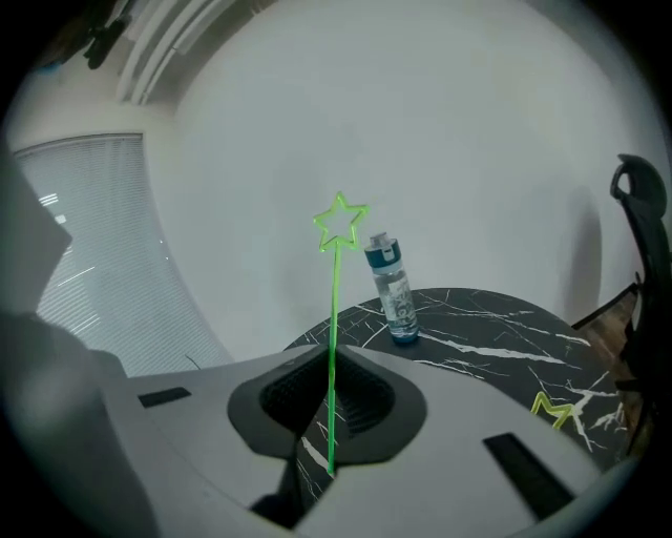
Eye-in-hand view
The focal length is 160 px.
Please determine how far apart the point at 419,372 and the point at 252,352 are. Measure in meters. approximately 1.176m
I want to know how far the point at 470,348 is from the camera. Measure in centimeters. approximately 24.3cm
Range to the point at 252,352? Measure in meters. approximately 0.920m
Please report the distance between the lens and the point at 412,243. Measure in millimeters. approximately 570mm
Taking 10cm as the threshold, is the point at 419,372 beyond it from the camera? no
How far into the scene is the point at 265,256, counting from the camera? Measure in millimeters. approximately 707mm
